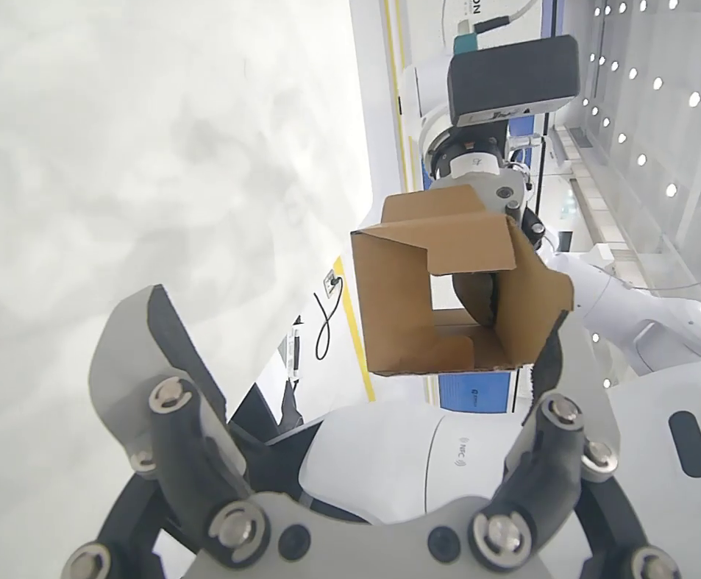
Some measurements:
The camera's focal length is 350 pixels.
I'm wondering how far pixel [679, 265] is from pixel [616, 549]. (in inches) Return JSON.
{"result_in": 257.3}
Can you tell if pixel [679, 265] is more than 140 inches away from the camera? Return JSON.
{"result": true}
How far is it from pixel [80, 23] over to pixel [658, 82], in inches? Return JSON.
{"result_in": 296.3}
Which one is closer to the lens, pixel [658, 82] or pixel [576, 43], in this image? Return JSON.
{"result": "pixel [576, 43]"}
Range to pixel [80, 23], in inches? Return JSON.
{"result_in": 8.6}
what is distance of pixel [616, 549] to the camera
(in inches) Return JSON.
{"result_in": 2.5}
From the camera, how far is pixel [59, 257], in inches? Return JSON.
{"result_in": 8.8}
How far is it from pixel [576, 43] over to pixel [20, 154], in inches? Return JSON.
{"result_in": 12.1}
